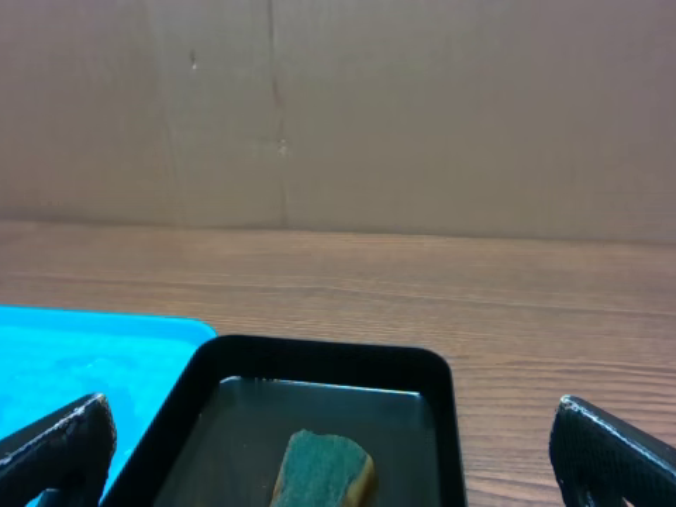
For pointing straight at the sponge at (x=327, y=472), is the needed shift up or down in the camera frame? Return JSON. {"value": "down"}
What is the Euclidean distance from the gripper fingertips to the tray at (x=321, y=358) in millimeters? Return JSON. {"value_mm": 262}
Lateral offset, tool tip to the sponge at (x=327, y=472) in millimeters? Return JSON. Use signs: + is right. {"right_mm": -2}
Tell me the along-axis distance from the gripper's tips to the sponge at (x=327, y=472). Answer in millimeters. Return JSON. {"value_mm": 114}
